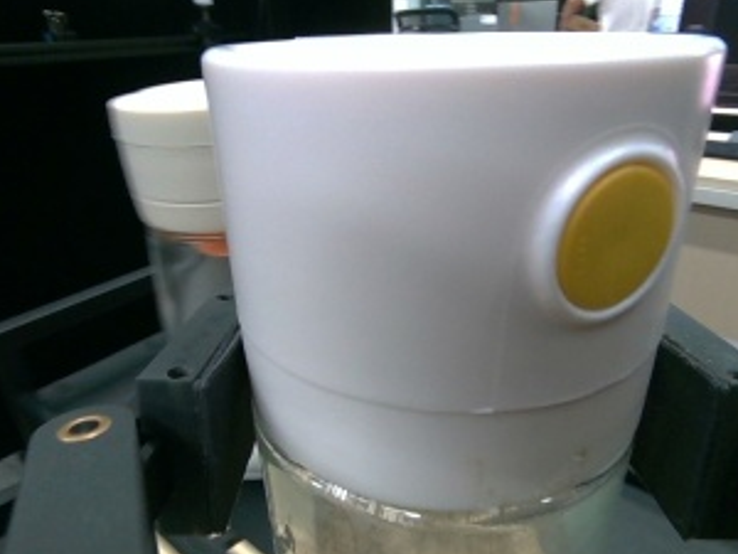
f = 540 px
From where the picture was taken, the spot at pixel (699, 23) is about 2720 millimeters away.
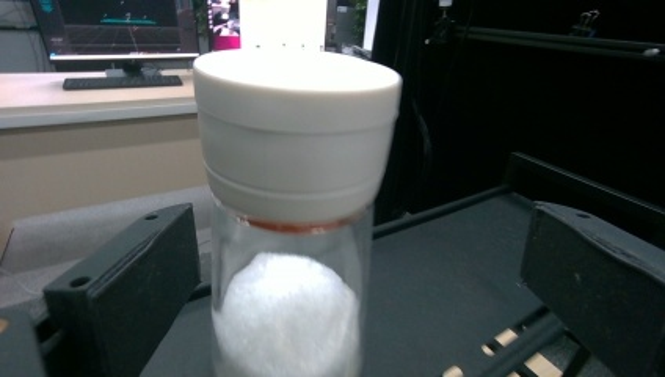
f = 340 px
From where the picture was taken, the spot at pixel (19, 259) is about 1538 millimeters away.
